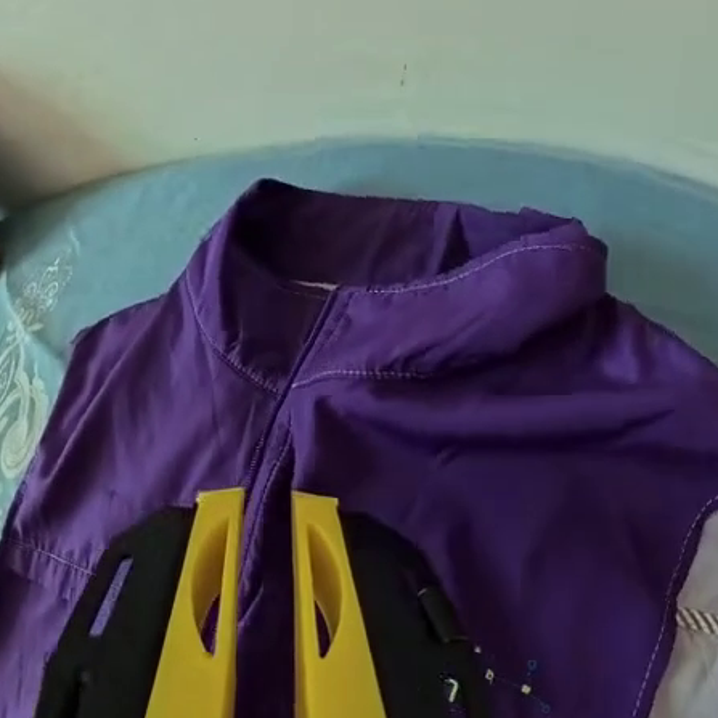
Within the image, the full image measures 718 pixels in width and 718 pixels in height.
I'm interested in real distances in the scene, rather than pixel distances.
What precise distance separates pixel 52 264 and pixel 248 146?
0.205m

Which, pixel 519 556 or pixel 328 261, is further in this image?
pixel 328 261

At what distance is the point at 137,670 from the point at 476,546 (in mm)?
128

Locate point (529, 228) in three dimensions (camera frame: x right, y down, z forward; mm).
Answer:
(75, -60, 199)

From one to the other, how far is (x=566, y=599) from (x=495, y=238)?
151 mm

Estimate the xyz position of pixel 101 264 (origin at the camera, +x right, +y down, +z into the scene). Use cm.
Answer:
(-19.7, -8.8, 32.9)

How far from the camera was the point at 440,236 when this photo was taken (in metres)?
0.223

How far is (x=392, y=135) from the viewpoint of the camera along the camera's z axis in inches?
11.84

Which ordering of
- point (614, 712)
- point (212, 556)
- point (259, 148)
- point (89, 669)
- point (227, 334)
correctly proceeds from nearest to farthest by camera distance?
point (89, 669), point (212, 556), point (614, 712), point (227, 334), point (259, 148)

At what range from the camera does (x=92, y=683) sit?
49 millimetres

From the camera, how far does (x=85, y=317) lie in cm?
30.2

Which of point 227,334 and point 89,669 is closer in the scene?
point 89,669

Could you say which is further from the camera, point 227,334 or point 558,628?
point 227,334

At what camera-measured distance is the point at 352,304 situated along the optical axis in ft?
0.699

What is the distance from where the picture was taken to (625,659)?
4.83 inches

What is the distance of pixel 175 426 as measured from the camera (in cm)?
21.1

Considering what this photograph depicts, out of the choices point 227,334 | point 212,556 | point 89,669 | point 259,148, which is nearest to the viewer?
point 89,669

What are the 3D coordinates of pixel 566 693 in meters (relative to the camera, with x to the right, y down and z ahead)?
(0.080, 0.107, 0.121)

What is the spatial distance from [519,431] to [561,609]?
0.211 ft

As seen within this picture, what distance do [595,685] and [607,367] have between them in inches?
4.39

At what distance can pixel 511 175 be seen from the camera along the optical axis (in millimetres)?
256

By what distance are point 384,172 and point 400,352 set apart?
160 mm

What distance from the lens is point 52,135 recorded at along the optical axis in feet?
1.216
